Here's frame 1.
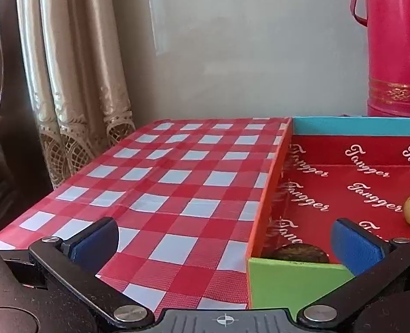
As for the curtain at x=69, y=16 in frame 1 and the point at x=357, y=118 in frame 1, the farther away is the curtain at x=69, y=16 in frame 1.
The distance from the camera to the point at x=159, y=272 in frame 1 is 226 mm.
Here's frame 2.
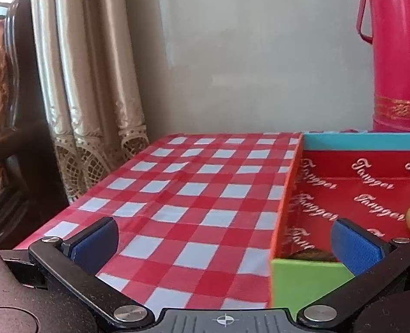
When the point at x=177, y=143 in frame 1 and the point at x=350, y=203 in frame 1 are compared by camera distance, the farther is the point at x=177, y=143 in frame 1.
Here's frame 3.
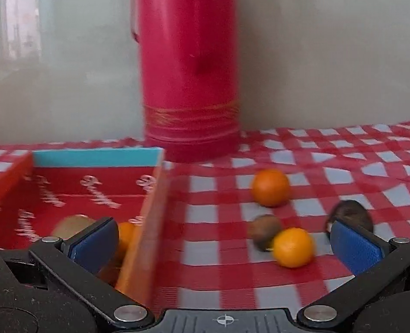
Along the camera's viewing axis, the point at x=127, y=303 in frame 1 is 68 mm out.
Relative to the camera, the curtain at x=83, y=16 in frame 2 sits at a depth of 541 mm.
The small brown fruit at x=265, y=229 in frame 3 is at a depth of 255 mm.
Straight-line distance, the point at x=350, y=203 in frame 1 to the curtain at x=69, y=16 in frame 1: 560 mm.
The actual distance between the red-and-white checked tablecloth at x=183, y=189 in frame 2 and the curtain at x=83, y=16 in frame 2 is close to 402 mm.
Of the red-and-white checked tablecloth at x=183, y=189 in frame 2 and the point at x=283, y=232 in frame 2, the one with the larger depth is the red-and-white checked tablecloth at x=183, y=189 in frame 2.
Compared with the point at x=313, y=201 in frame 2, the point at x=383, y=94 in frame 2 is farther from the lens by 99 mm.
